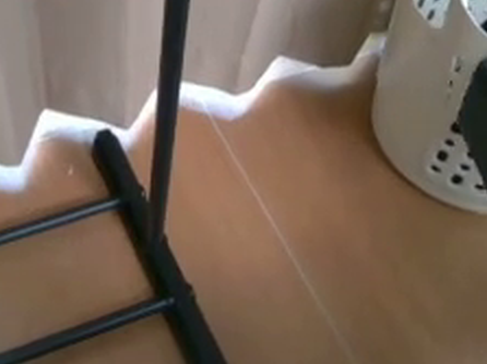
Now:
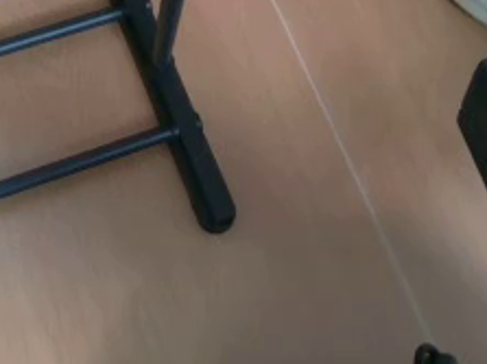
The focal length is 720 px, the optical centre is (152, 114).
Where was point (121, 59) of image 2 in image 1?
[120, 242]
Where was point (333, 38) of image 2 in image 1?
[307, 218]
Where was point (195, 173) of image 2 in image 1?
[190, 337]
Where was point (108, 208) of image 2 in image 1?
out of view
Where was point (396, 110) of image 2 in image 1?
[371, 277]
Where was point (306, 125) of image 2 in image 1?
[290, 294]
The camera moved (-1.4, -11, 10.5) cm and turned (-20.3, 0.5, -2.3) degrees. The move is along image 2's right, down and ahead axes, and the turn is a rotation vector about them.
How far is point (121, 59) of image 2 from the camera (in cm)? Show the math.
Same point in image 1: (120, 242)
Lens distortion: small
With the camera's turn undone = (120, 242) rotated by (20.3, -0.5, 2.3) degrees = (114, -17)
Shift in y = -17 - 59 = -76 px
Pixels from centre = -17 - 114 = -131 px
Depth = (focal length · move down - pixels from centre · move ahead) / shift = (720 · (-11) - (-131) · 10.5) / (-76) = (-7920 - (-1375.5)) / (-76) = -6544.5 / (-76) = 86.1 cm
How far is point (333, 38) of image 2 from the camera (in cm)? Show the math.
Same point in image 1: (307, 218)
Lens distortion: small
With the camera's turn undone = (307, 218) rotated by (20.3, -0.5, 2.3) degrees = (303, -34)
Shift in y = -34 - 38 = -72 px
Pixels from centre = -34 - 114 = -148 px
Depth = (focal length · move down - pixels from centre · move ahead) / shift = (720 · (-11) - (-148) · 10.5) / (-72) = (-7920 - (-1554)) / (-72) = -6366 / (-72) = 88.4 cm
